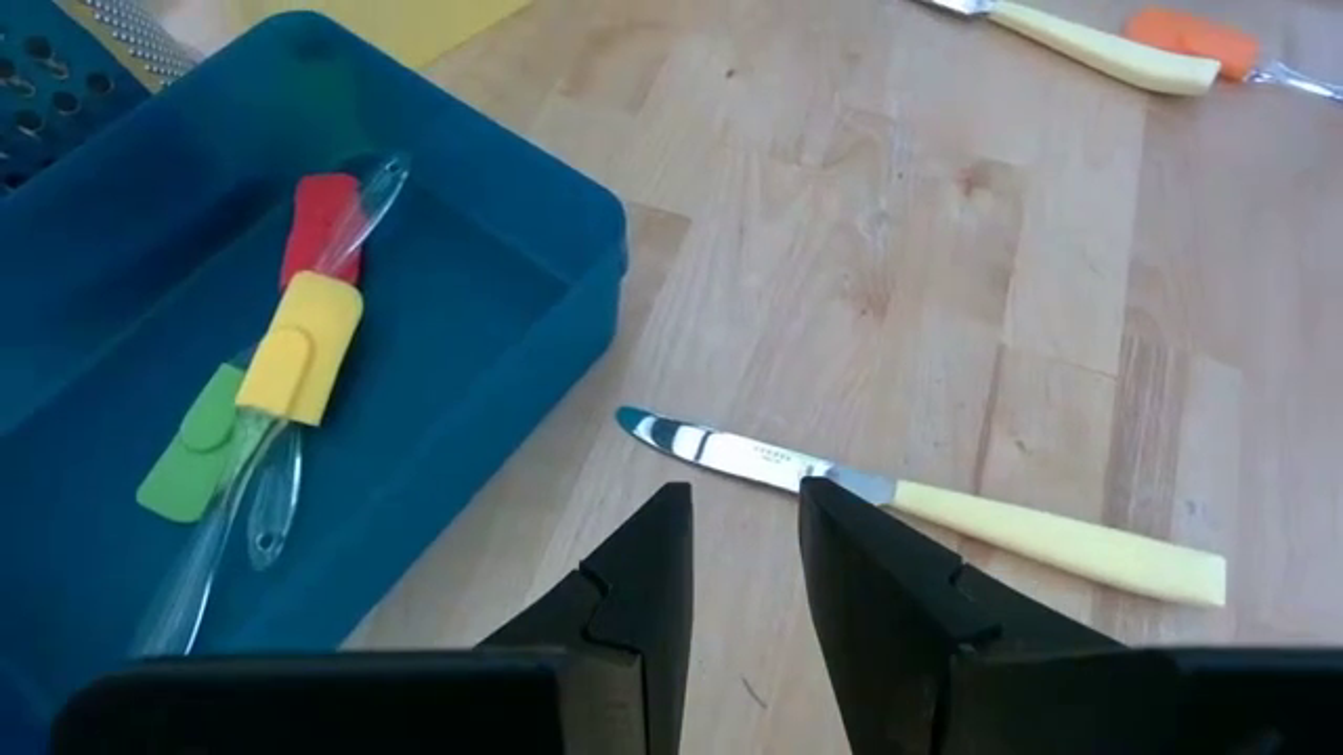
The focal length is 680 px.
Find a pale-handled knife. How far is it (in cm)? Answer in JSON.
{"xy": [1121, 558], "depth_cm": 22.9}
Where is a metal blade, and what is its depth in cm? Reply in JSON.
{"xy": [725, 451], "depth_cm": 25.6}
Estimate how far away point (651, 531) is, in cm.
8.4
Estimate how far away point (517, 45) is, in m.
0.354
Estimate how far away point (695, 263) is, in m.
0.295
